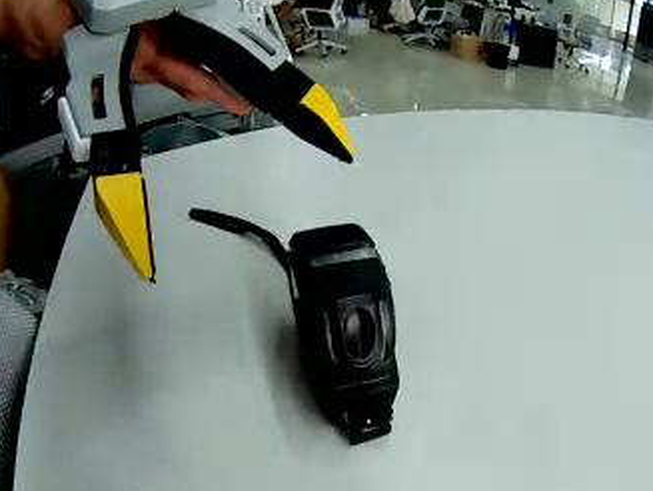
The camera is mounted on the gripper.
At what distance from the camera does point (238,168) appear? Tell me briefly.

The z-distance from the camera to point (238,168) is 0.46 meters.

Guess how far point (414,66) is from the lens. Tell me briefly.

The camera sees point (414,66) at a depth of 4.04 meters.

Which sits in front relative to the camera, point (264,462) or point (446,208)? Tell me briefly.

Of point (446,208) and point (264,462), the one nearer the lens is point (264,462).

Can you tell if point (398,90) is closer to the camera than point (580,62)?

Yes.

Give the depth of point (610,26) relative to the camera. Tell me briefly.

The distance from the camera to point (610,26) is 4.39 meters.

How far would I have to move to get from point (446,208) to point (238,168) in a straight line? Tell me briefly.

The estimated distance from point (238,168) to point (446,208) is 0.23 meters.

